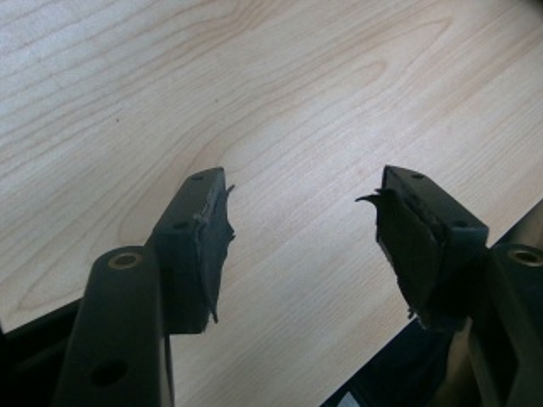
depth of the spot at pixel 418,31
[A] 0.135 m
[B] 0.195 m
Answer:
B
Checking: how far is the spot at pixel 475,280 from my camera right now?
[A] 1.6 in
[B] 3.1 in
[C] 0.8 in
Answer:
B
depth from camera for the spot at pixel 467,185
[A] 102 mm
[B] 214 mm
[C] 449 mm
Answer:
B
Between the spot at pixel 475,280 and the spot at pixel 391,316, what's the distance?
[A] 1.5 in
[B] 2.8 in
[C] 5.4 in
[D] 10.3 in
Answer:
C
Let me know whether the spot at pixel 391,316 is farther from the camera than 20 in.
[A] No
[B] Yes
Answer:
A
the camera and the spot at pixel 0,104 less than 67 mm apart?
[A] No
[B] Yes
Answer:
A
